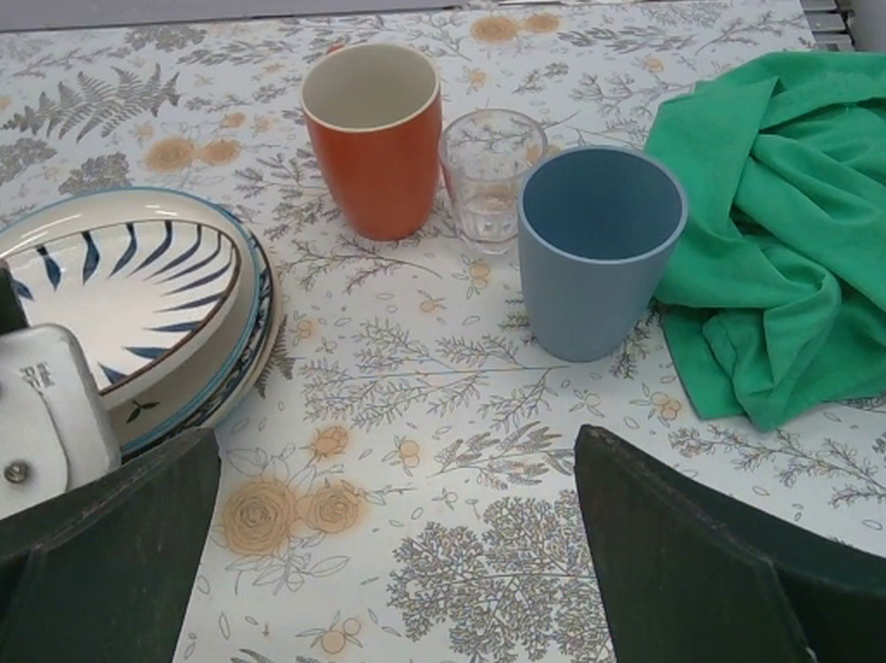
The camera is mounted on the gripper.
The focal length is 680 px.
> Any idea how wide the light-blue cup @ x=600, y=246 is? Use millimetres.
70 mm
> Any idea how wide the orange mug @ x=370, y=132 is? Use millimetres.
74 mm
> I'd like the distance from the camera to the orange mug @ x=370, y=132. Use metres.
0.366 m
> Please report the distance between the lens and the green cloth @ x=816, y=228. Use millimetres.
333 mm
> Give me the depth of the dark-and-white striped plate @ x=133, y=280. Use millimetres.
412 mm
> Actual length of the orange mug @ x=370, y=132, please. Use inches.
4.6 in
